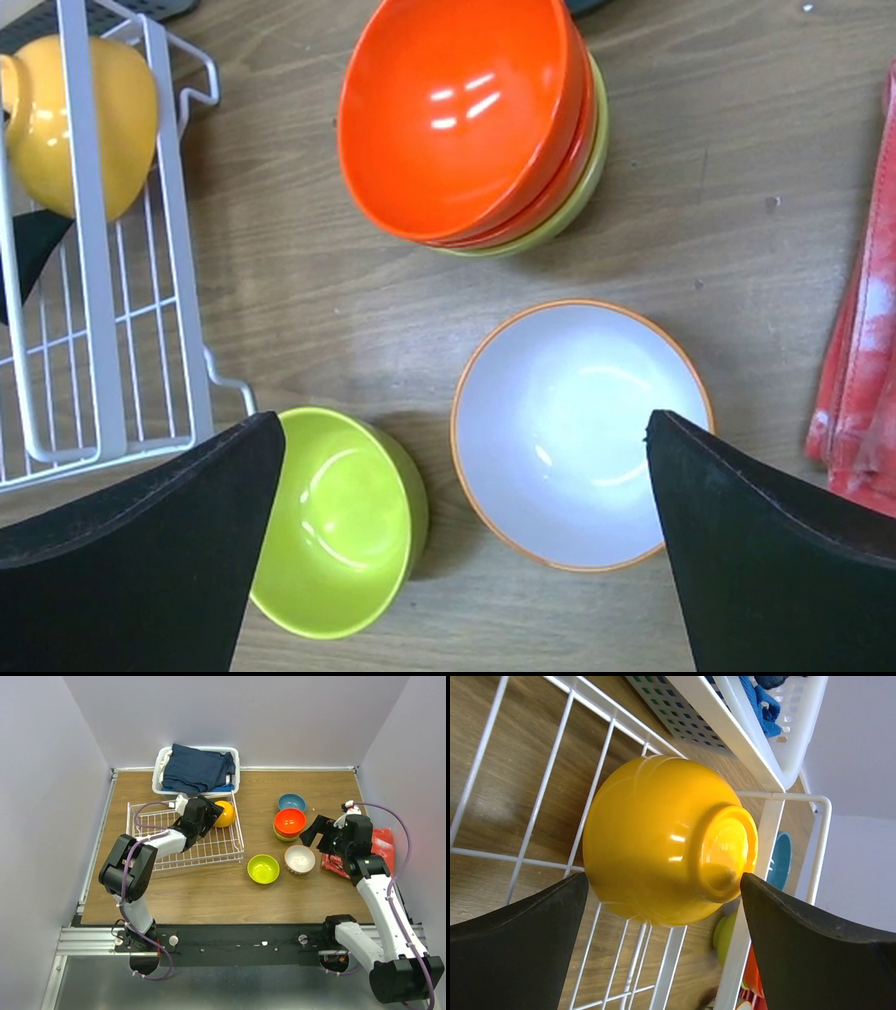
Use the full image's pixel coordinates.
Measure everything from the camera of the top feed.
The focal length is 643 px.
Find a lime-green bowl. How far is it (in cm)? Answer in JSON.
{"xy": [338, 519], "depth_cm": 36.3}
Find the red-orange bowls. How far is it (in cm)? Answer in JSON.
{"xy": [459, 95], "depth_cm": 26.8}
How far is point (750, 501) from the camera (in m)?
0.09
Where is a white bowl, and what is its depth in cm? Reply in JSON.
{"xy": [581, 434], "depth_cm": 30.8}
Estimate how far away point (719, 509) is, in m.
0.10
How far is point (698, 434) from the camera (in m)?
0.12
